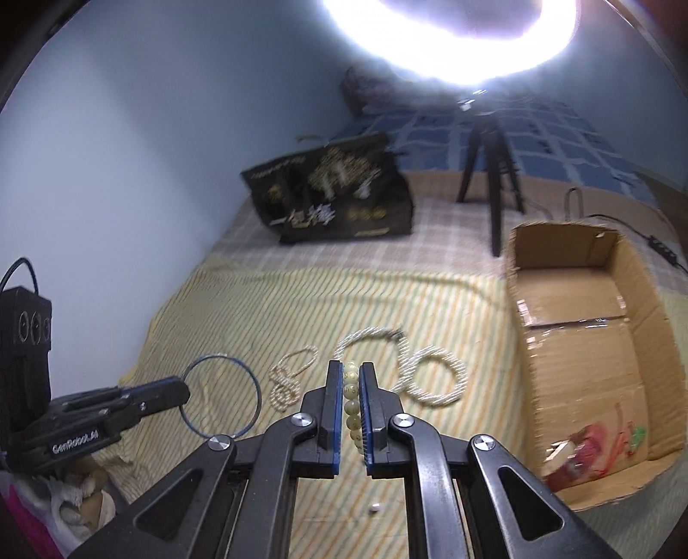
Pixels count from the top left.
Q1. Give the depth of the single loose bead at [374, 508] relative to the camera. Measure in cm. A rough figure will do.
A1. Around 17 cm

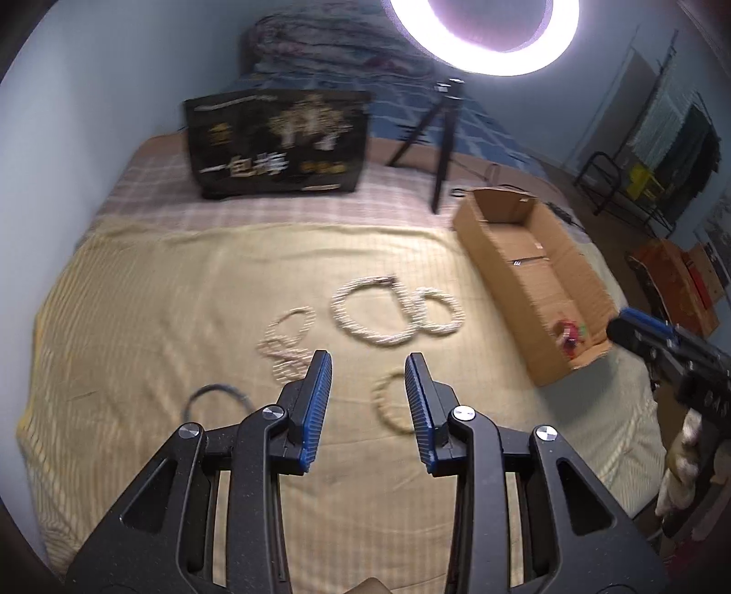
Q2. Give the depth of the yellow bedspread at [136, 320] relative to the camera. Measure in cm. A rough figure will do.
A2. Around 22 cm

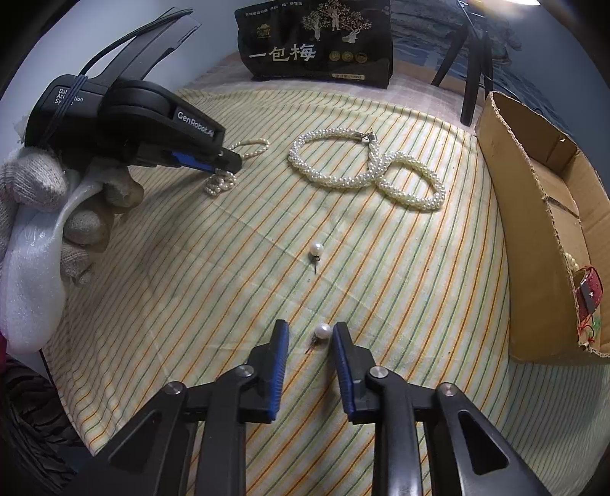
Q3. Give the depth of point [321, 72] relative to the camera. Measure in cm. A rough figure will do.
A3. Around 26 cm

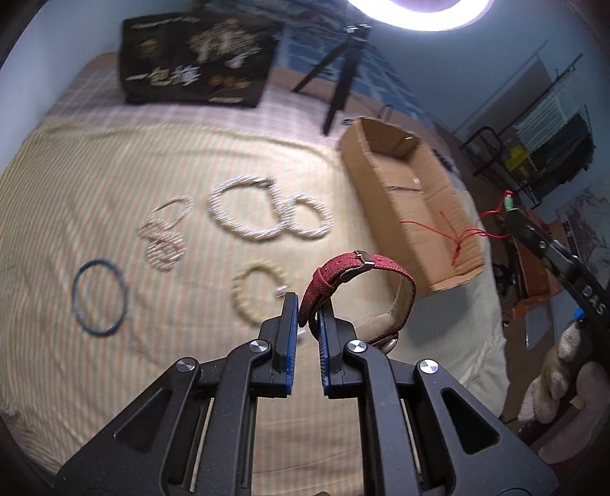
Q4. Give the depth of point [502, 194] relative to the camera. Measure in cm. A rough figure will do.
A4. Around 176 cm

